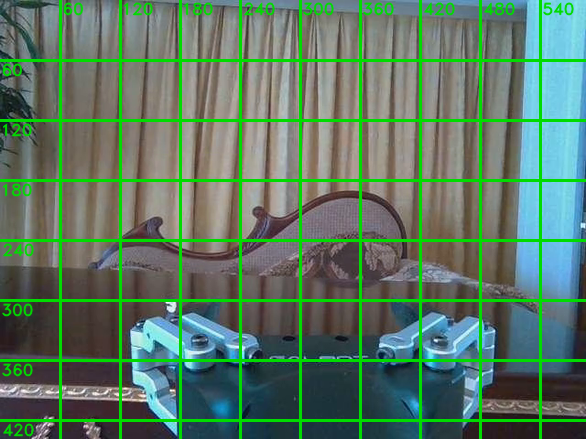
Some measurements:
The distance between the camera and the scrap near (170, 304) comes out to 0.5 metres.
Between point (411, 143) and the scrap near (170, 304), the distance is 2.4 metres.
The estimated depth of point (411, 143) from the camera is 2.5 metres.
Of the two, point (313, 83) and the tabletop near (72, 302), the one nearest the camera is the tabletop near (72, 302).
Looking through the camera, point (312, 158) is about 2.5 metres away.
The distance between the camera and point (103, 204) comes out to 2.4 metres.
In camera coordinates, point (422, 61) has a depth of 2.5 metres.
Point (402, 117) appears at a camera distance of 2.5 metres.
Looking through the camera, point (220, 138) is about 2.5 metres away.
